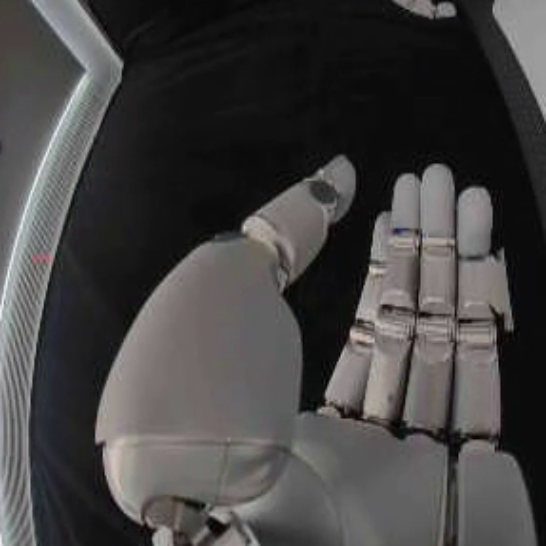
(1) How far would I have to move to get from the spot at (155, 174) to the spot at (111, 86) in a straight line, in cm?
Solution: It's about 101.5 cm.
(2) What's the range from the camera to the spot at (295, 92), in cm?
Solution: I'd say 78.5 cm.
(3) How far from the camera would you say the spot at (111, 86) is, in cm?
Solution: Maybe 137.8 cm.
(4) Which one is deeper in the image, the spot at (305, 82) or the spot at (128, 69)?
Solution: That's the spot at (128, 69).
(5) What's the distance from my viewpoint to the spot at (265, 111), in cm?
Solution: The camera is 80.9 cm from the spot at (265, 111).
